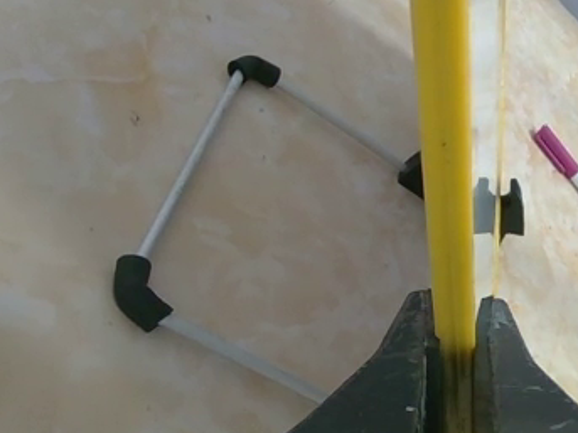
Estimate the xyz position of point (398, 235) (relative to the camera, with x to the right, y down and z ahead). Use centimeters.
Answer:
(5.3, 0.9, 34.9)

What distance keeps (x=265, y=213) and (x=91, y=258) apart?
3.02 inches

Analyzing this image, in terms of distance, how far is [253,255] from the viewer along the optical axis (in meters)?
0.292

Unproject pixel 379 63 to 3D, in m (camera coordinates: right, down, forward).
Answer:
(0.054, -0.091, 0.432)

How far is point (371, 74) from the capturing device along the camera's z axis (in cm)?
42.0

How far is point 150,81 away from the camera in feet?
1.036

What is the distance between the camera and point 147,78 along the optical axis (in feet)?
1.040

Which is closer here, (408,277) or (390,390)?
(390,390)

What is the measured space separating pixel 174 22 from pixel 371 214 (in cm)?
12.3

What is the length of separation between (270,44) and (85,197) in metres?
0.149

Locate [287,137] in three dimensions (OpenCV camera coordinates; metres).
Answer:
(0.001, -0.036, 0.344)

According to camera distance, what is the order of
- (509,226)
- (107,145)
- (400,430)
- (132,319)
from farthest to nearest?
(509,226), (107,145), (132,319), (400,430)

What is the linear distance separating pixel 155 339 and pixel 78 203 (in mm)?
54

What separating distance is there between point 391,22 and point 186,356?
0.296 meters

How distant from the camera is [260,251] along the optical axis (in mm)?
294

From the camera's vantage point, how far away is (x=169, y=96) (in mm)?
317

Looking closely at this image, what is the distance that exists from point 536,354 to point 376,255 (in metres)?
0.105

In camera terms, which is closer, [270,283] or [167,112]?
[270,283]

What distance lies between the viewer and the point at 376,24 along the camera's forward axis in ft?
1.502

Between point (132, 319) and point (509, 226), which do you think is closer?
point (132, 319)

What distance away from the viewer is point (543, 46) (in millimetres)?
621

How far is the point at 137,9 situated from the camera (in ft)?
1.108

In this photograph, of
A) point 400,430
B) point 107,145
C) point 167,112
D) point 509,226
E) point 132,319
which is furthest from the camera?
point 509,226
